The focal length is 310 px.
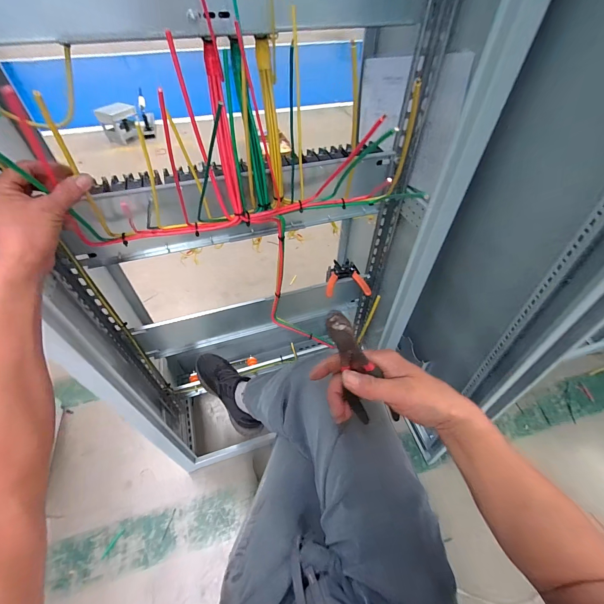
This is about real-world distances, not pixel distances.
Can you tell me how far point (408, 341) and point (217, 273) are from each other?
1.041m

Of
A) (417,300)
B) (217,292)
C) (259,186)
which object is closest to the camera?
(259,186)

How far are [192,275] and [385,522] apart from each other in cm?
141.0

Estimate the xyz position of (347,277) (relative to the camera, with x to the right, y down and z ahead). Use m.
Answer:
(0.124, -0.066, 0.828)

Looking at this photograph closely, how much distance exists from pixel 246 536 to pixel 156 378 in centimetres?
54.9

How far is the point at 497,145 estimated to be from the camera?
1.731 ft

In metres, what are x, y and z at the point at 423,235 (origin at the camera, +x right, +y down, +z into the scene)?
(0.228, -0.124, 0.574)

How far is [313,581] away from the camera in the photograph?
0.412m

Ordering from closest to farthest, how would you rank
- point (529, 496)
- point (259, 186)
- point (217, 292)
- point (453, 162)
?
point (529, 496) < point (453, 162) < point (259, 186) < point (217, 292)

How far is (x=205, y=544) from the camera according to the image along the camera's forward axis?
94.0cm

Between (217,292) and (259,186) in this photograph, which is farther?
(217,292)

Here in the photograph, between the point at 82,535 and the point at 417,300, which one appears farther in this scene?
the point at 82,535

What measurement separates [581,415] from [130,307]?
65.23 inches

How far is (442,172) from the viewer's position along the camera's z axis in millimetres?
487

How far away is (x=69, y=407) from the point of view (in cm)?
119.5

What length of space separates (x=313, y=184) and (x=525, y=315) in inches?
18.21

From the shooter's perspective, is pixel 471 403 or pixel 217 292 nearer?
pixel 471 403

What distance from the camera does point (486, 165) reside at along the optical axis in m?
0.566

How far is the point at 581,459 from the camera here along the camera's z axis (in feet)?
4.013

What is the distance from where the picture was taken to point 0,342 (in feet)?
0.980

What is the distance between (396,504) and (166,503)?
92.0 centimetres

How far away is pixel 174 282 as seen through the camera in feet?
5.057

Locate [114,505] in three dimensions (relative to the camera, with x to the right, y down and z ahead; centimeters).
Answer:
(-61.1, 66.3, 99.8)
